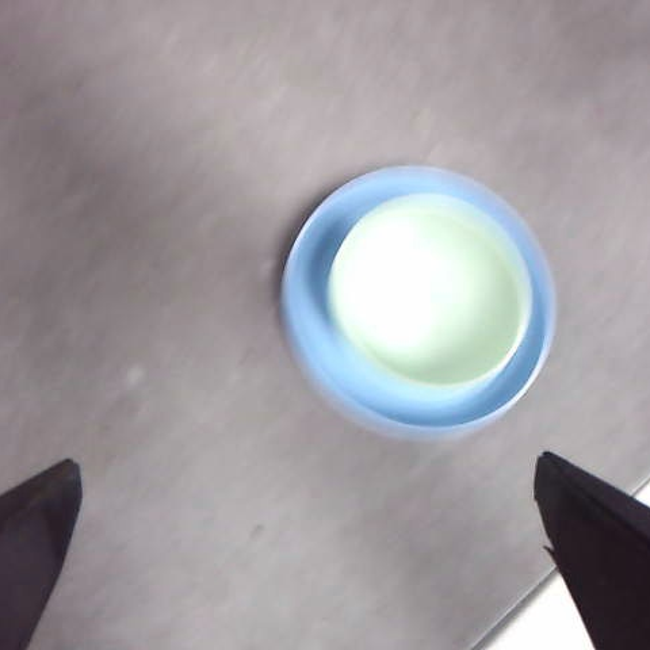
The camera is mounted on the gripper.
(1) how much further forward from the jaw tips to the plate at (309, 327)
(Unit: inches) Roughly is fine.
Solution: 12in
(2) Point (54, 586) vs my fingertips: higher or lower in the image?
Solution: lower
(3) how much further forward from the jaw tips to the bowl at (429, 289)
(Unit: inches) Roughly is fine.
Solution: 14in
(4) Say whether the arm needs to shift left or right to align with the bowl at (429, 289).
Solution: right
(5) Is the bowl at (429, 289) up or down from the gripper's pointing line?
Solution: down
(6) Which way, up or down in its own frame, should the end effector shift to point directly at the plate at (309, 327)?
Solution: down
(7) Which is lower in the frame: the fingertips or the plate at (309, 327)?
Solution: the fingertips
